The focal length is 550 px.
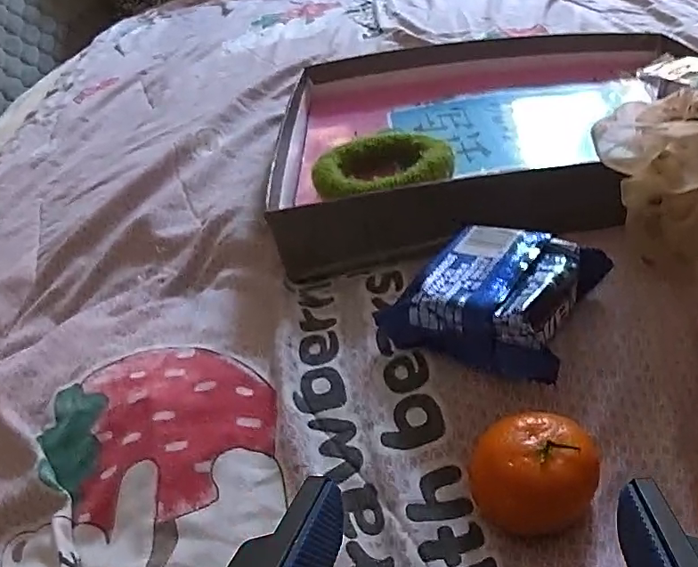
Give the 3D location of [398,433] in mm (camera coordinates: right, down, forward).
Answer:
(16, 50, 179)

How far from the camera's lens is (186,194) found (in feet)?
1.11

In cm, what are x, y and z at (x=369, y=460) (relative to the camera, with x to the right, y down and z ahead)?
(0.6, 5.8, 17.4)

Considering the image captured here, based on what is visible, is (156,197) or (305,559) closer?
(305,559)

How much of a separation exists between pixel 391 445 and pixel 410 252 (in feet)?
0.33

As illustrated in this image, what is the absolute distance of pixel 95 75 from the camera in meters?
0.66

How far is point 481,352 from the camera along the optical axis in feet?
0.60

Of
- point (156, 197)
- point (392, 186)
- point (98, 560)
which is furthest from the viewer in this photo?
point (156, 197)

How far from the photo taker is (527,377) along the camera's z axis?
173 millimetres

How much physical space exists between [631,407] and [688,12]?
23.25 inches

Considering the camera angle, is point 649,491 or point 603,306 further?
point 603,306

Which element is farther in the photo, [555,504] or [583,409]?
[583,409]

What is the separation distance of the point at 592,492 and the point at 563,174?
142 millimetres

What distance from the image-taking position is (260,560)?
8.7 centimetres

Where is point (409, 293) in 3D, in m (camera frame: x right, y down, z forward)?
(0.022, 0.004, 0.202)

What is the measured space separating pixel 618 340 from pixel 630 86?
0.27 meters

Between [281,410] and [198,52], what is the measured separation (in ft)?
1.79

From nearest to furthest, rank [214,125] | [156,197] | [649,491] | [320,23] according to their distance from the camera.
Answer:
[649,491] → [156,197] → [214,125] → [320,23]

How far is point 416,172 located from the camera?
0.832 ft

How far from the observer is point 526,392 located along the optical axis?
17.9cm

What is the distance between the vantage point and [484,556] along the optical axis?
14.0 cm

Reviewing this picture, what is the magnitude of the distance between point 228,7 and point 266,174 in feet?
1.88

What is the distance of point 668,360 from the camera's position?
17.2cm
